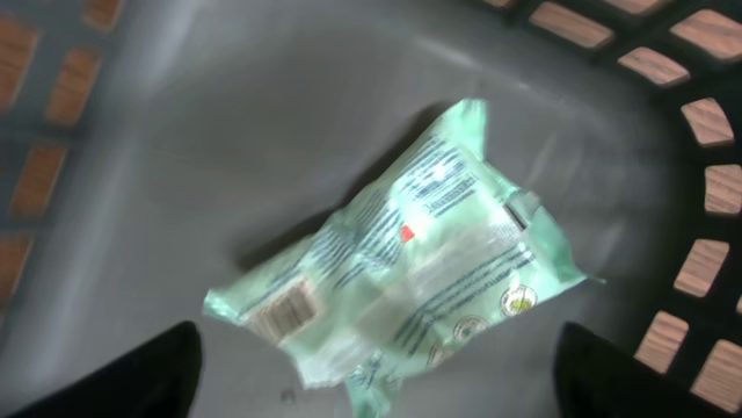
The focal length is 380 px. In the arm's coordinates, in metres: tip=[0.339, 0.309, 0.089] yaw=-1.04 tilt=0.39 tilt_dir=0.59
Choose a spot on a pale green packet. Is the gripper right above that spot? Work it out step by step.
Pale green packet: at (438, 256)
Spot straight below the gripper: (371, 301)
Offset right in the image ≈ 0.022 m
Offset up in the image ≈ 0.016 m
Image right, in the arm's axes = (cos(yaw), sin(yaw)) = (cos(-1.04), sin(-1.04)) = (0.506, -0.862)
Image up, in the arm's axes = (-sin(yaw), cos(yaw)) = (0.862, 0.506)
Move = offset right × image right + offset up × image up = 0.022 × (0.506, -0.862) + 0.016 × (0.862, 0.506) = (0.025, -0.011) m
New position = tip + move = (0.339, 0.309) + (0.025, -0.011) = (0.364, 0.298) m
Length of the move = √(0.025² + (-0.011)²) = 0.027 m
Lined up (within 0.02 m)? 0.027 ≥ 0.02, so no
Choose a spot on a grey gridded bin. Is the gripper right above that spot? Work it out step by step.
Grey gridded bin: at (259, 93)
Spot straight below the gripper: (371, 301)
Offset right in the image ≈ -0.049 m
Offset up in the image ≈ 0.078 m
Image right, in the arm's axes = (cos(yaw), sin(yaw)) = (cos(-1.04), sin(-1.04)) = (0.506, -0.862)
Image up, in the arm's axes = (-sin(yaw), cos(yaw)) = (0.862, 0.506)
Move = offset right × image right + offset up × image up = -0.049 × (0.506, -0.862) + 0.078 × (0.862, 0.506) = (0.042, 0.082) m
New position = tip + move = (0.339, 0.309) + (0.042, 0.082) = (0.381, 0.391) m
Length of the move = √(0.042² + 0.082²) = 0.092 m
Lined up (within 0.02 m)? 0.092 ≥ 0.02, so no
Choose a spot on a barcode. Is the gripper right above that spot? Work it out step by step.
Barcode: at (286, 314)
Spot straight below the gripper: (371, 301)
Offset right in the image ≈ -0.030 m
Offset up in the image ≈ -0.006 m
Image right, in the arm's axes = (cos(yaw), sin(yaw)) = (cos(-1.04), sin(-1.04)) = (0.506, -0.862)
Image up, in the arm's axes = (-sin(yaw), cos(yaw)) = (0.862, 0.506)
Move = offset right × image right + offset up × image up = -0.030 × (0.506, -0.862) + (-0.006) × (0.862, 0.506) = (-0.020, 0.023) m
New position = tip + move = (0.339, 0.309) + (-0.020, 0.023) = (0.319, 0.332) m
Length of the move = √((-0.020)² + 0.023²) = 0.030 m
Lined up (within 0.02 m)? 0.030 ≥ 0.02, so no
